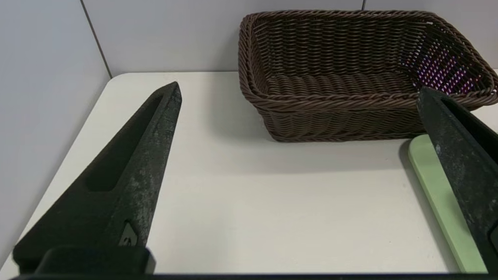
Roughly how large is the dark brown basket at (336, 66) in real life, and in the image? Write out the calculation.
True size ≈ 29.3 cm
Edge pixels: (239, 76), (495, 73)
Apparent size = √((495 - 239)² + (76 - 73)²) = 256 px
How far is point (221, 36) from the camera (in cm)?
49.2
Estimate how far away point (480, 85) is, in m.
0.369
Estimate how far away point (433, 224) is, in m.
0.331
